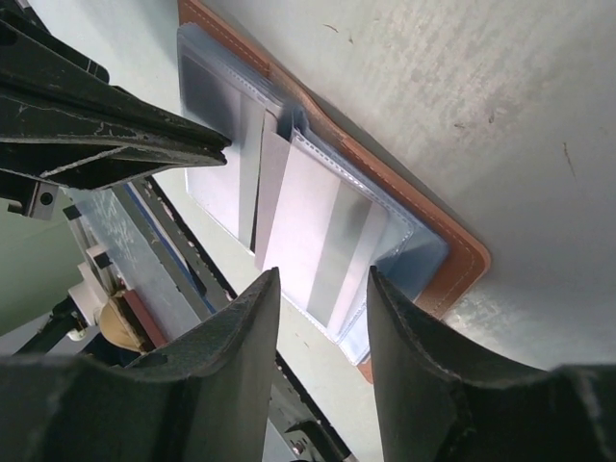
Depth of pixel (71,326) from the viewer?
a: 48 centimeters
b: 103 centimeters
b: 103 centimeters
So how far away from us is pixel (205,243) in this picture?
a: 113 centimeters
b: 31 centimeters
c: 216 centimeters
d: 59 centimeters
b: 31 centimeters
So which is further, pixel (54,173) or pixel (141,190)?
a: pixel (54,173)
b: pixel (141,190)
b: pixel (141,190)
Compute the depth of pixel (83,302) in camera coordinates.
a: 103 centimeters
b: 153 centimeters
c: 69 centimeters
a: 103 centimeters
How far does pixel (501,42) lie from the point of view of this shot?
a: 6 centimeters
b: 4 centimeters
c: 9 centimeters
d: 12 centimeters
c: 9 centimeters
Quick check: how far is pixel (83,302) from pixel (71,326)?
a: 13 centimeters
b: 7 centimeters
b: 7 centimeters
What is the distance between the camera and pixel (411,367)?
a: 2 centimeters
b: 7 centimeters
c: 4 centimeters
b: 7 centimeters
